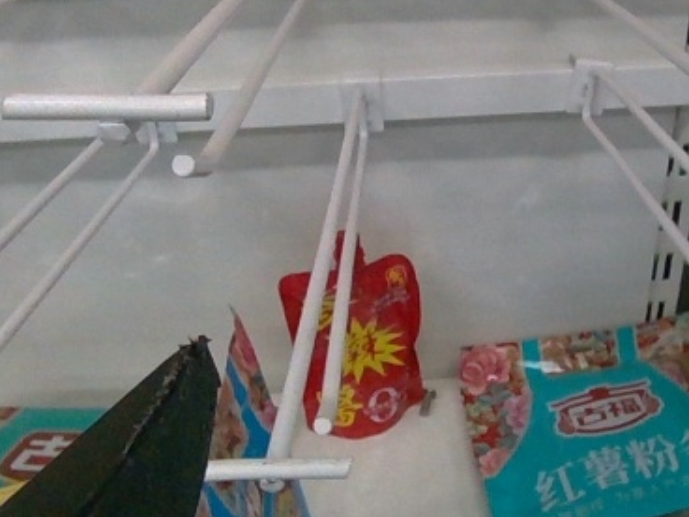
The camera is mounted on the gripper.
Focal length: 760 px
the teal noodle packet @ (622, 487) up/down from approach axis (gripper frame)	Down by 33.2 centimetres.
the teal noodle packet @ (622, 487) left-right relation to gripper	Right.
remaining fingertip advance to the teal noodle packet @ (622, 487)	24.7 centimetres.
